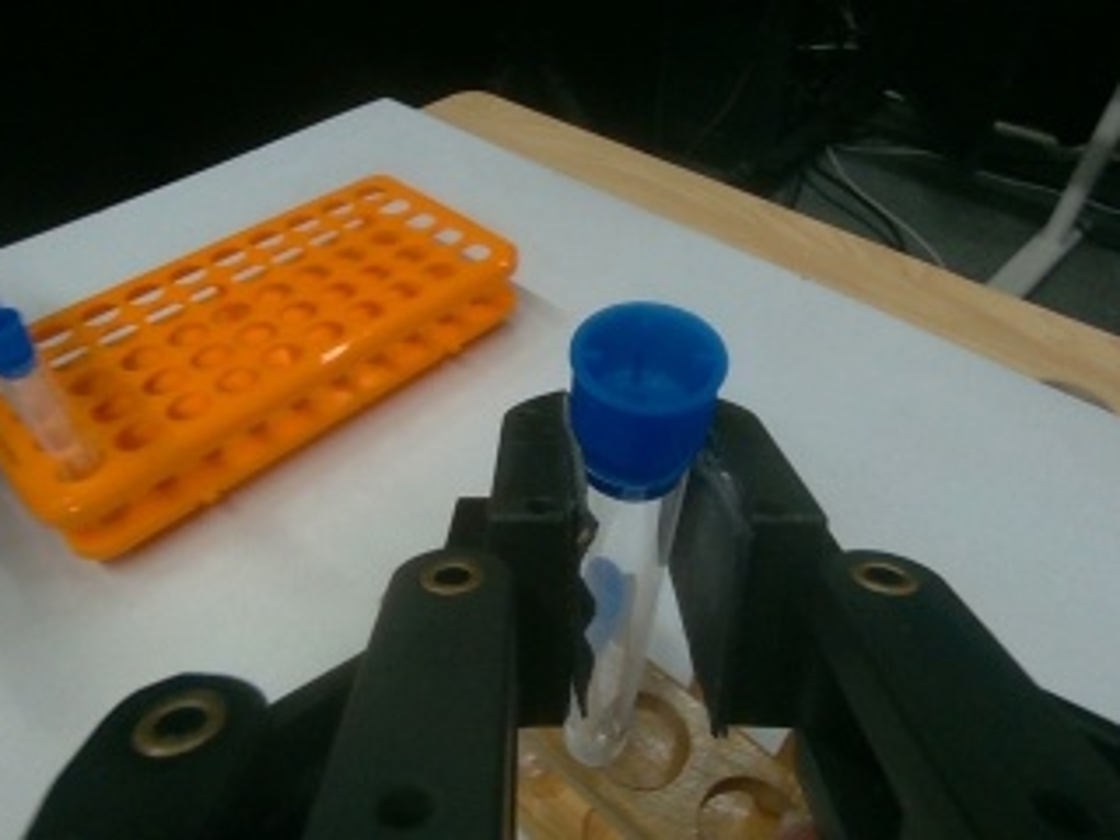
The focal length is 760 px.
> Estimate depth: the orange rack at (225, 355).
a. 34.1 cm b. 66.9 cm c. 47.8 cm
a
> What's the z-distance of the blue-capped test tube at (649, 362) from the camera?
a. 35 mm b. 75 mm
b
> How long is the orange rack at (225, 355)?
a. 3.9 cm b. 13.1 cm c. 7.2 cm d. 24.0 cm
d
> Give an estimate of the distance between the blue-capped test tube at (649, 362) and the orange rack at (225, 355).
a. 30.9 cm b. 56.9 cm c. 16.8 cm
a
